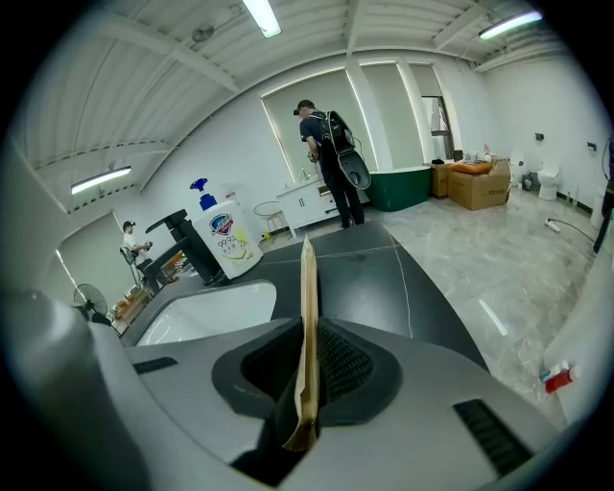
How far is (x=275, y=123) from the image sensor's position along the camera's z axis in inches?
80.71

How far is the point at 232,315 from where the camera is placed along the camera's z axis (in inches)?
8.02

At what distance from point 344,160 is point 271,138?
62.53 inches

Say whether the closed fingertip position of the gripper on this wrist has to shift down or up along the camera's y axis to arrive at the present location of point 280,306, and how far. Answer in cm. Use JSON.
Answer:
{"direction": "down", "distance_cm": 2.7}

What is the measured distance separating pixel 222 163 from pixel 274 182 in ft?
3.71

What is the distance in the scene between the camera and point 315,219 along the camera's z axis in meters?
2.33

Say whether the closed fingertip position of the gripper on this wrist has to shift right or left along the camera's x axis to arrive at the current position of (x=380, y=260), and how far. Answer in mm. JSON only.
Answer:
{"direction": "right", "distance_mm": 103}

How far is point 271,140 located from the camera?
2.15m

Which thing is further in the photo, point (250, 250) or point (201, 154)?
point (201, 154)

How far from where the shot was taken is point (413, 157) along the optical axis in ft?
6.93

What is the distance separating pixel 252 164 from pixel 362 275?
2870 millimetres

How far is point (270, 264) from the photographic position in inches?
11.40

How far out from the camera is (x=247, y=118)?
194.0cm

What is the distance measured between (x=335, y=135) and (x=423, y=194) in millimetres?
1585

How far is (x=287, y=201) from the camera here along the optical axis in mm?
2214

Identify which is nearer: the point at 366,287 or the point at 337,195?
the point at 366,287

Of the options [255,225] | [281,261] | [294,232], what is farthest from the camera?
[255,225]

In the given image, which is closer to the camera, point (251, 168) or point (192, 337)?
point (192, 337)

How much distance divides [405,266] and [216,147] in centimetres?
333.8

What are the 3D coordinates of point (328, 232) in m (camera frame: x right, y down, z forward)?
(0.285, -0.208, 2.193)

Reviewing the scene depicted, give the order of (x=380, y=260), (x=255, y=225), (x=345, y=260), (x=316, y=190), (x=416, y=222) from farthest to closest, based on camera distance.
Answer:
(x=255, y=225), (x=316, y=190), (x=416, y=222), (x=345, y=260), (x=380, y=260)

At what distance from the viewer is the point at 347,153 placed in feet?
4.54

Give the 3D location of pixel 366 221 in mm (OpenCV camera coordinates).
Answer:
(829, -365, 2010)

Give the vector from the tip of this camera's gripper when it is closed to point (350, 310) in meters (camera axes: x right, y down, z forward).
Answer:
(0.049, 0.014, 0.034)

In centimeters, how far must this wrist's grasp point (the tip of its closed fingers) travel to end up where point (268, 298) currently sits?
11.8

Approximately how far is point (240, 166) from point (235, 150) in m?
0.32

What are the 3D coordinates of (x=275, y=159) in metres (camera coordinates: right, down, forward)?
(-0.605, -1.536, 2.311)
